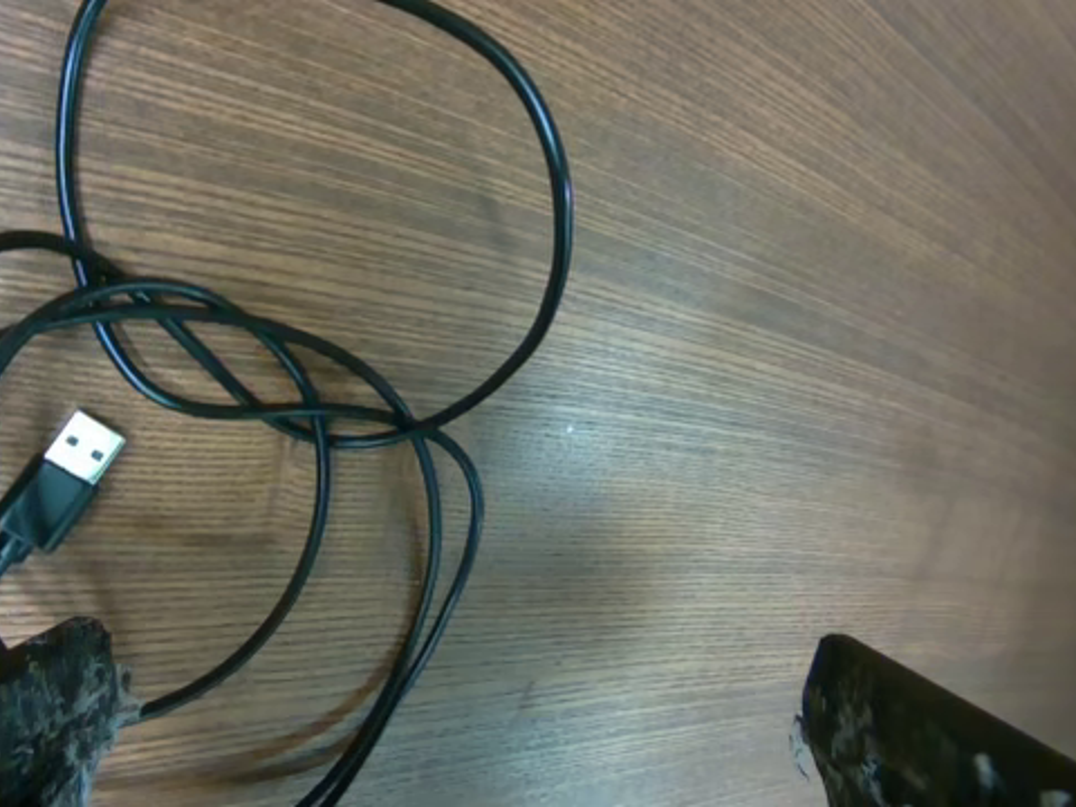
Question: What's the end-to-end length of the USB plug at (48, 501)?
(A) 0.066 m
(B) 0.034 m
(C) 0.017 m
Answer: (B) 0.034 m

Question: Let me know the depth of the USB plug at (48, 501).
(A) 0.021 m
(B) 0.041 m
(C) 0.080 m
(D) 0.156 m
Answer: (D) 0.156 m

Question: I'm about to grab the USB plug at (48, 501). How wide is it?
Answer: 0.015 m

